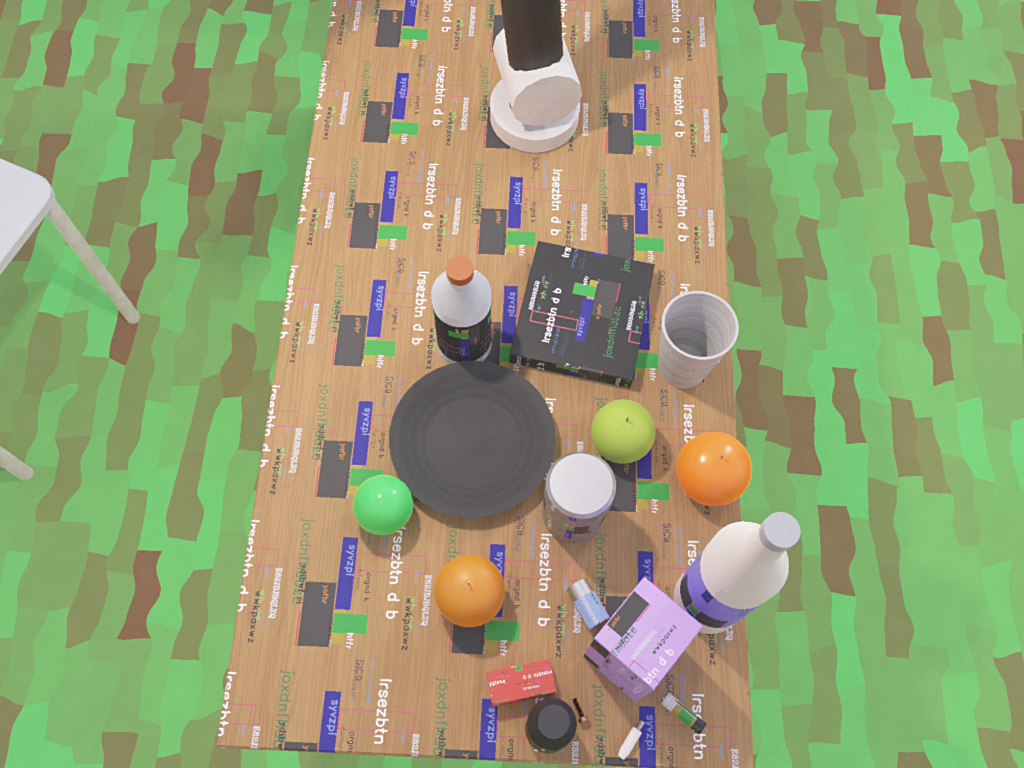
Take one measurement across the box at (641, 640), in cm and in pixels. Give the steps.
True size ≈ 7.1 cm
Edges: (612, 617), (671, 665)
Size in the image = √((671 − 612)² + (665 − 617)²) = 76 px
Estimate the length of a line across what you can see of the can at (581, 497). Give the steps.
True size ≈ 6.9 cm
Edges: (545, 486), (609, 507)
Size in the image = √((609 − 545)² + (507 − 486)²) = 67 px
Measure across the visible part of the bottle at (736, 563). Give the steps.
True size ≈ 7.3 cm
Edges: (714, 536), (767, 599)
Size in the image = √((767 − 714)² + (599 − 536)²) = 82 px
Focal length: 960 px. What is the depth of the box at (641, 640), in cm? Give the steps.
Distance from the camera = focal length × true size / size in the image = 960 × 7.1 / 76 = 89.7 cm
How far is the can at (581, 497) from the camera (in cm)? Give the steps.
Distance from the camera = focal length × true size / size in the image = 960 × 6.9 / 67 = 98.9 cm
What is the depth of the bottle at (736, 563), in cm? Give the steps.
Distance from the camera = focal length × true size / size in the image = 960 × 7.3 / 82 = 85.5 cm
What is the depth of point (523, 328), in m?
1.169
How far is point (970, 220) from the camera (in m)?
2.159
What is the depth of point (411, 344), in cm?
118.6
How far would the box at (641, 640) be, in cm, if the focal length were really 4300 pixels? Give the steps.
Distance from the camera = focal length × true size / size in the image = 4300 × 7.1 / 76 = 401.7 cm
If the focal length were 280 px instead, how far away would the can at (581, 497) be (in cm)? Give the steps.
Distance from the camera = focal length × true size / size in the image = 280 × 6.9 / 67 = 28.8 cm
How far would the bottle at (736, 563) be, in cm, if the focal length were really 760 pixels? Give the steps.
Distance from the camera = focal length × true size / size in the image = 760 × 7.3 / 82 = 67.7 cm
